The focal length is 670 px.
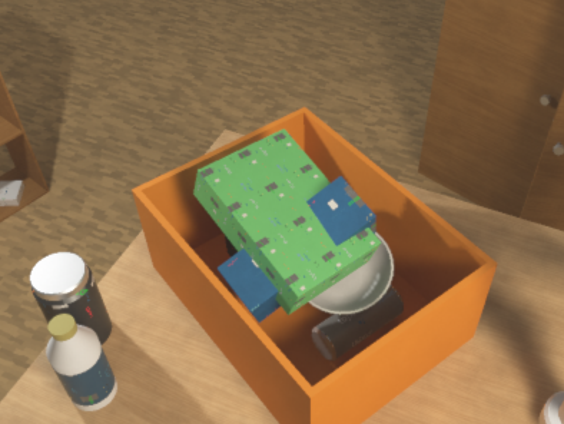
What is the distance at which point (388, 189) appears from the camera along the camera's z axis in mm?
942

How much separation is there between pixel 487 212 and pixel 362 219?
1.207ft

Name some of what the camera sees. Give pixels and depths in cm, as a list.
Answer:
- box (279, 218): 83.9 cm
- jar (70, 292): 86.2 cm
- can (355, 325): 90.9 cm
- bottle (80, 364): 81.8 cm

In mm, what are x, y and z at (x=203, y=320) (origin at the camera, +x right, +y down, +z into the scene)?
(-109, 153, 947)

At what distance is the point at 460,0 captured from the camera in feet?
5.71

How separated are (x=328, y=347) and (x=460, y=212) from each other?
374 mm

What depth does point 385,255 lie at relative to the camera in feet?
3.00

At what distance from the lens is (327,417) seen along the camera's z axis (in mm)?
774

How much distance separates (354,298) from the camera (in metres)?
0.92

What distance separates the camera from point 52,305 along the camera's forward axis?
86.6cm

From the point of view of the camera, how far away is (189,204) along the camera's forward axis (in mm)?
1010

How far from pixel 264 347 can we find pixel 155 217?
0.25 meters

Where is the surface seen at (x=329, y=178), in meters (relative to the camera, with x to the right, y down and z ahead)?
(0.077, -0.053, 1.071)

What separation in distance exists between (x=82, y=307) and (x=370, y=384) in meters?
0.39

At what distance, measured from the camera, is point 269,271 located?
81.9 cm
